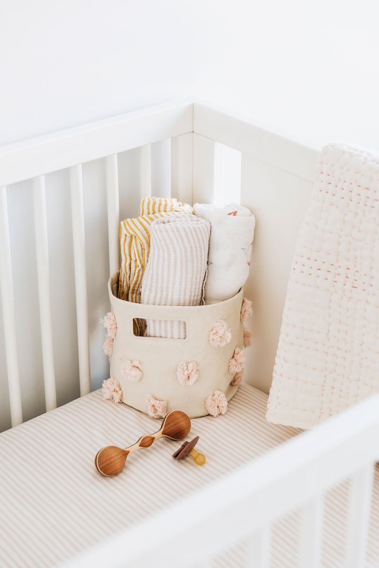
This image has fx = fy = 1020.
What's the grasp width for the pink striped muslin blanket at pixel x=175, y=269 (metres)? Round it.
around 0.1 m

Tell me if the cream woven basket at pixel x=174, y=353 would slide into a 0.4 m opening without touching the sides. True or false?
true

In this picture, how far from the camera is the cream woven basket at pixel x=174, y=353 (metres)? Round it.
around 1.6 m

